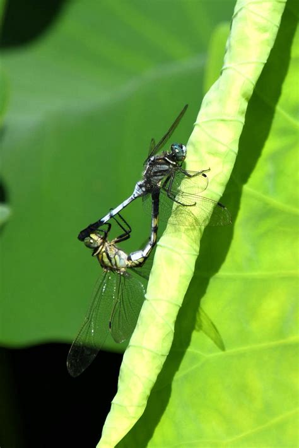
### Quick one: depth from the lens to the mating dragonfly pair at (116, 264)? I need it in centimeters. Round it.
~33 cm

